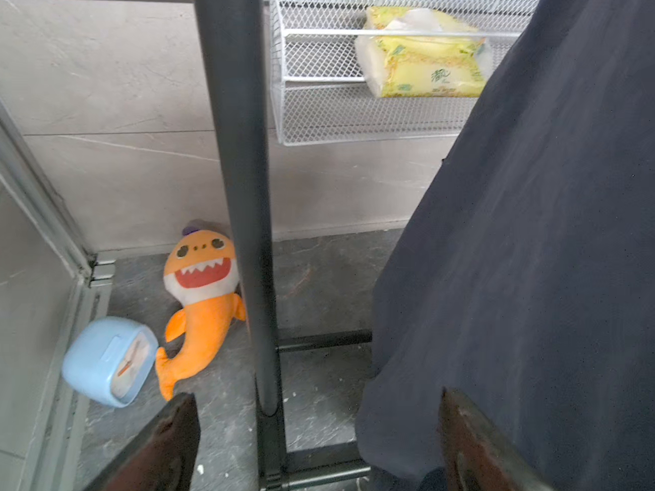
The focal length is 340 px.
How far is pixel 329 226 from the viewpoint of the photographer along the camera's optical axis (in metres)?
0.698

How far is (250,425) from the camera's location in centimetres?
47.9

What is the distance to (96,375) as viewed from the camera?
1.346ft

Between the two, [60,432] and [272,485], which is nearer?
[272,485]

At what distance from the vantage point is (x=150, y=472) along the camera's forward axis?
7.4 centimetres

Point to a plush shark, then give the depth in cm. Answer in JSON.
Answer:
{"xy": [200, 299], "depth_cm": 50.4}

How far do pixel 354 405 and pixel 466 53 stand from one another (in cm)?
45.1

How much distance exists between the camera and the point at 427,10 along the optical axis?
341 millimetres

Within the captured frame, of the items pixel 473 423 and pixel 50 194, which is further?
pixel 50 194

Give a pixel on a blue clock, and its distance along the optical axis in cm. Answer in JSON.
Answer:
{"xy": [110, 359], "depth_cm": 41.7}

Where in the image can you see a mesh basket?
(332, 64)

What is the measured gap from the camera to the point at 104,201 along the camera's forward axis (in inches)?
21.21

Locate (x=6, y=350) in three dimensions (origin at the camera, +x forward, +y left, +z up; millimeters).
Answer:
(433, 414, -125)

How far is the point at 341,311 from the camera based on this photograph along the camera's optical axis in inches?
23.40

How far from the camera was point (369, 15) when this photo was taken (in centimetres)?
33.6

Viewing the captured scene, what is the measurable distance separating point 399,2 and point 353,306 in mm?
430

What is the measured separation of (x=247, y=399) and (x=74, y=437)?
224 millimetres

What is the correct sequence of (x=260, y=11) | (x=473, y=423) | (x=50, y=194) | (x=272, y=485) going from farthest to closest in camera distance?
(x=50, y=194), (x=272, y=485), (x=260, y=11), (x=473, y=423)

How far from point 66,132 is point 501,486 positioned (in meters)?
0.570

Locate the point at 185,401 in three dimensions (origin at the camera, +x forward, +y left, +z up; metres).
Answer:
(0.092, 0.038, -0.038)
